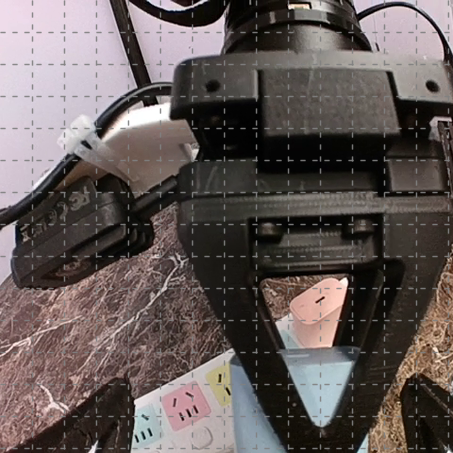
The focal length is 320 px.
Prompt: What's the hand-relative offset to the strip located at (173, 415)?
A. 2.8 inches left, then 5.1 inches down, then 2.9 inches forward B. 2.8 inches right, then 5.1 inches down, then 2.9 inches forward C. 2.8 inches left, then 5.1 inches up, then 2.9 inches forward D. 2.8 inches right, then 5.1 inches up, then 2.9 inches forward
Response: A

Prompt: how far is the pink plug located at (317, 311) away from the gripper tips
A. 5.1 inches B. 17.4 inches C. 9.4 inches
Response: A

